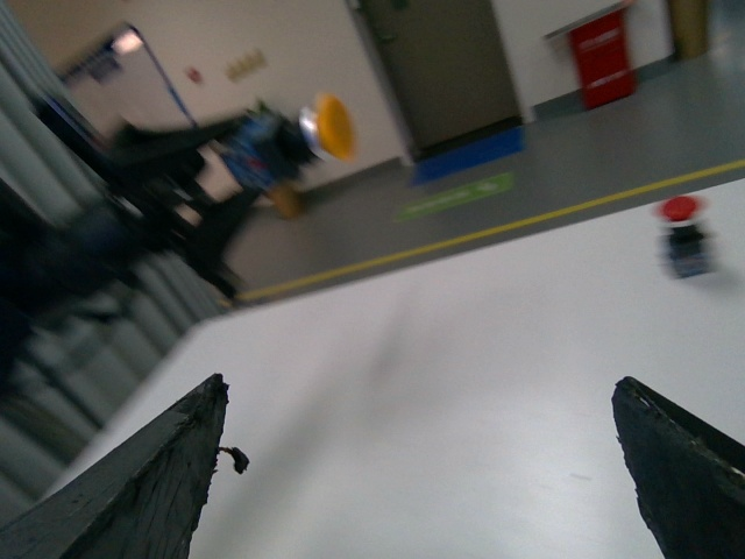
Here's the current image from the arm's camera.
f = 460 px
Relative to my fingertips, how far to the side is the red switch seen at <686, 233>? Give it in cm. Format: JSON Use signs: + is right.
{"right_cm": 28.4}
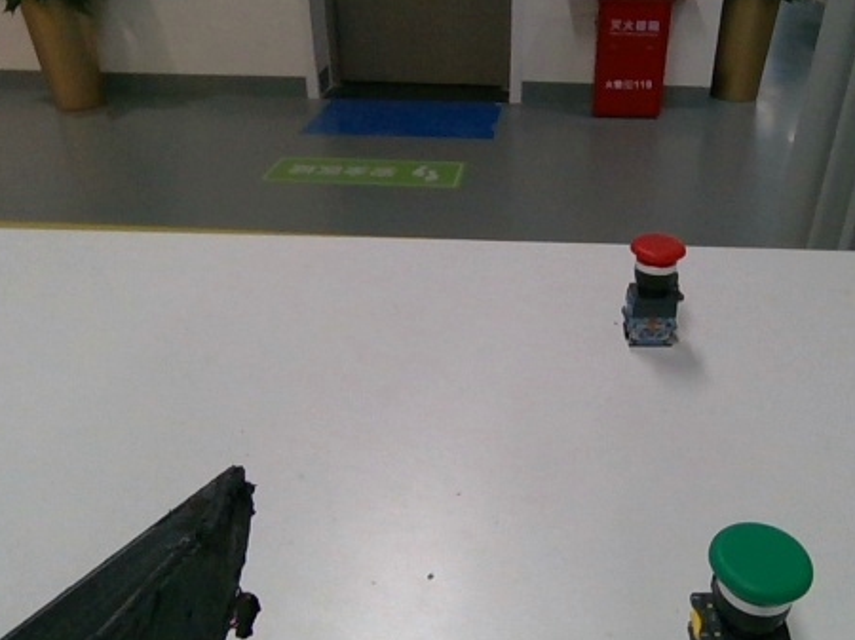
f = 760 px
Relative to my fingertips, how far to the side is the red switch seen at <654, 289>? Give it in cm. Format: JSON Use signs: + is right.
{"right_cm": 10.1}
